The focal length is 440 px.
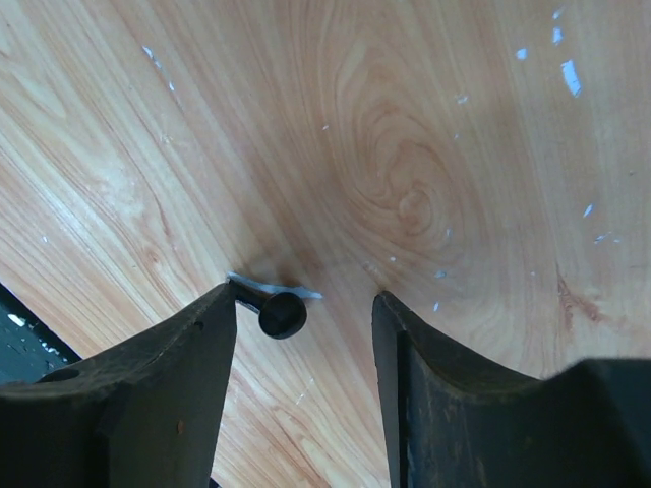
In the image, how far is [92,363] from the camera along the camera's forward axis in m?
0.08

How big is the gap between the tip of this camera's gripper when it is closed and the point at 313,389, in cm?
5.9

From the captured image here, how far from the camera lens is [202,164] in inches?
5.07

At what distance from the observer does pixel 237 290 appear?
6.15 inches

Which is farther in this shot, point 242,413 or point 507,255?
point 242,413

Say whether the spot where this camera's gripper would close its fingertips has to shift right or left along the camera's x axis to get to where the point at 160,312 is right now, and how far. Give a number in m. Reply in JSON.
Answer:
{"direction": "left", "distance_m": 0.057}

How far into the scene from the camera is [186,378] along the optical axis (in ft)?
0.30

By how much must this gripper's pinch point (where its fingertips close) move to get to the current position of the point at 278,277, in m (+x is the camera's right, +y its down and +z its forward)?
(-0.009, -0.006, 0.002)

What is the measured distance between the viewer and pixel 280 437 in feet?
0.70

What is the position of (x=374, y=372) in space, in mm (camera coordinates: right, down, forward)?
(20, 51, 174)

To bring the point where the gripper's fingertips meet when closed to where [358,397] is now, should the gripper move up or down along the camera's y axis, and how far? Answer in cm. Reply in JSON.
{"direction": "down", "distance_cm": 4.8}

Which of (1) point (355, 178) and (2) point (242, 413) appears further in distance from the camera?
(2) point (242, 413)

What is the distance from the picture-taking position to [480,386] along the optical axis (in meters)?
0.07

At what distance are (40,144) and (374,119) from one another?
103mm

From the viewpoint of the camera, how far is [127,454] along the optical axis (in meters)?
0.07

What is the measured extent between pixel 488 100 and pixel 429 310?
73mm

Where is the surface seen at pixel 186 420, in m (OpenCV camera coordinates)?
(-0.030, 0.038, 0.093)

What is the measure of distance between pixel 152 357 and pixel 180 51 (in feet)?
0.25

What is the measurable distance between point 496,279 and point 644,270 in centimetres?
4.1

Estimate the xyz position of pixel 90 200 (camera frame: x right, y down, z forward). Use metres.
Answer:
(-0.078, -0.014, 0.143)

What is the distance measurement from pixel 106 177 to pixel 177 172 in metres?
0.03

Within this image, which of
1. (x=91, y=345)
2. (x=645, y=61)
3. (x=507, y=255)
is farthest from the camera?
(x=91, y=345)

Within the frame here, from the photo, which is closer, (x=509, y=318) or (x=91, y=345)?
(x=509, y=318)

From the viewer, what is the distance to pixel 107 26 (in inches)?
4.28

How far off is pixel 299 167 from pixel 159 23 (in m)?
0.05

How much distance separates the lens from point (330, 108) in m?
0.11

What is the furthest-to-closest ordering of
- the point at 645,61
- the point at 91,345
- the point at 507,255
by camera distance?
the point at 91,345 > the point at 507,255 > the point at 645,61
